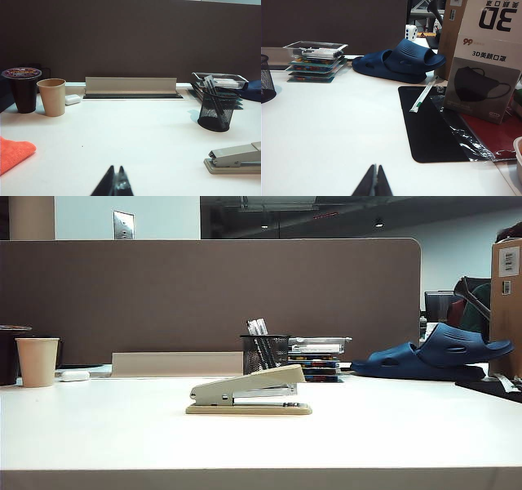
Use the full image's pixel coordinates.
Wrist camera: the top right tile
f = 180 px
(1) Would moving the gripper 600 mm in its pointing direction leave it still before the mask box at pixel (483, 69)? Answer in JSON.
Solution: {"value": false}
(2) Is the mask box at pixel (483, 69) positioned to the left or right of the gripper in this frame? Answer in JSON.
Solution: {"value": "right"}
